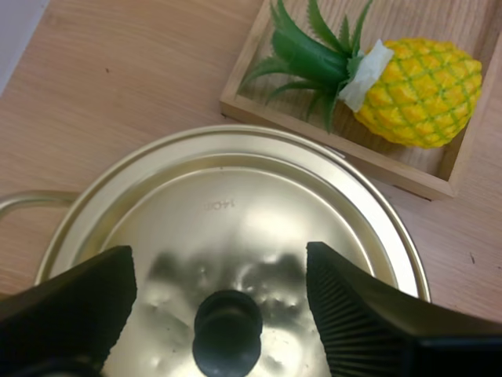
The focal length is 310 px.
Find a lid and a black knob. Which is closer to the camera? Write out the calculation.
Lid: pixel (235, 236), depth ≈ 13.6 cm
Black knob: pixel (227, 330), depth ≈ 10.4 cm
Comparison: 10.4 < 13.6
Answer: black knob
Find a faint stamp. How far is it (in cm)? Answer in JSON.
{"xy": [218, 206], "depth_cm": 13.8}
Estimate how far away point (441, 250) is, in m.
0.210
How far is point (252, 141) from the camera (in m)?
0.138
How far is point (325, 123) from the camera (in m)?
0.173
